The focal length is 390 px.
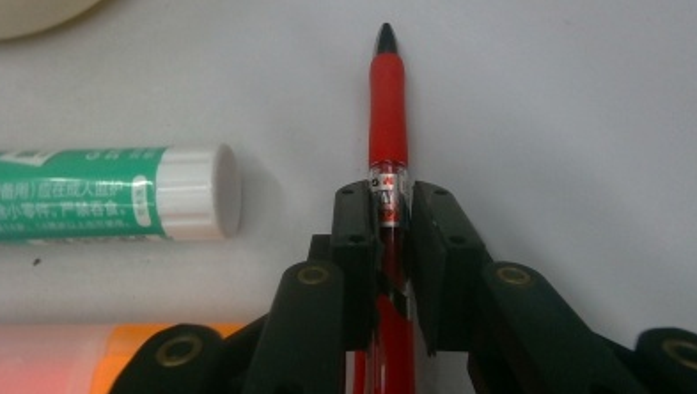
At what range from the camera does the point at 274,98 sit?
0.425 feet

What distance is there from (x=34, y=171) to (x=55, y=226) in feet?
0.046

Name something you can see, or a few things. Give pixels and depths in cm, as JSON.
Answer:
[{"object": "slim red plastic pen", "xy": [387, 98], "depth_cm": 10.5}]

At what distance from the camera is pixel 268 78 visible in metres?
0.132

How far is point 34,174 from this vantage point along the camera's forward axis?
92 mm

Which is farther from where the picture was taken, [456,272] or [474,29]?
[474,29]

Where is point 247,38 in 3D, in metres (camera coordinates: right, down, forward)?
(-0.036, -0.057, 0.138)

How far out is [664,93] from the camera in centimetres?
13.1

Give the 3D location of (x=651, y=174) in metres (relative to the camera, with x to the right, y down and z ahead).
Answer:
(0.097, -0.007, 0.121)

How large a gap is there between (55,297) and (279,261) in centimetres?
6.2

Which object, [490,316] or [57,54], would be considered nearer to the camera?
[490,316]

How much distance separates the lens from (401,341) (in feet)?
0.262

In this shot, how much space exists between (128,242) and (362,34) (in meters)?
0.103

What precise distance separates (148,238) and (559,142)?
0.414 ft

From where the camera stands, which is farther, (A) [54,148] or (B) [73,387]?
(A) [54,148]

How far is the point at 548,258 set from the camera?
111mm

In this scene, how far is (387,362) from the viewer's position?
0.255 ft

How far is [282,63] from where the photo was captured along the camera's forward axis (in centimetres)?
13.4
